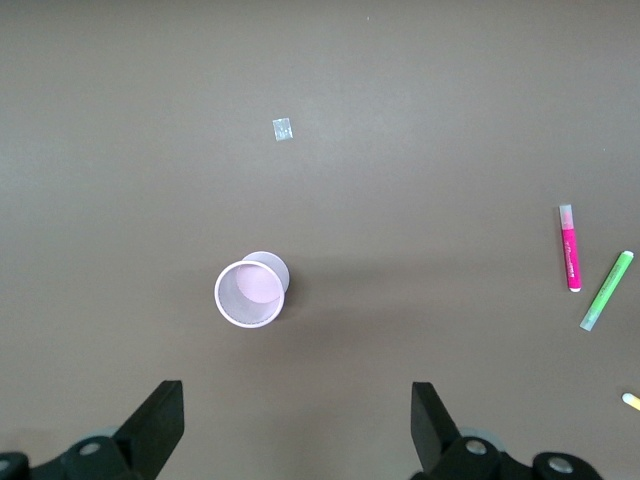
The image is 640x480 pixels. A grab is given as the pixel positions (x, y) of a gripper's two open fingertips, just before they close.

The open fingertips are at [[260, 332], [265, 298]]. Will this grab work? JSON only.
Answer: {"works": false, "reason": "slips"}

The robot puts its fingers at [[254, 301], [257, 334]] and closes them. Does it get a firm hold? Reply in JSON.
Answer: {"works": true}

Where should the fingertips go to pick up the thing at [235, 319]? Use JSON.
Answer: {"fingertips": [[257, 299], [268, 332]]}

